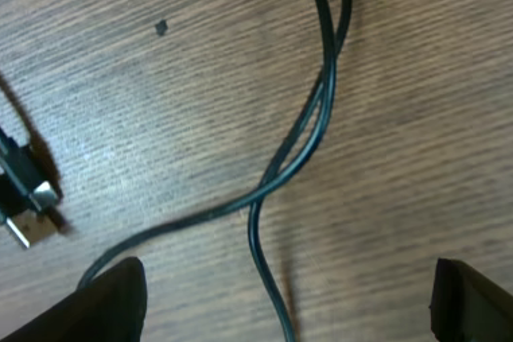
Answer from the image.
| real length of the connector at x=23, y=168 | 2.4 cm |
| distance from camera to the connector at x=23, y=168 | 15.4 cm |
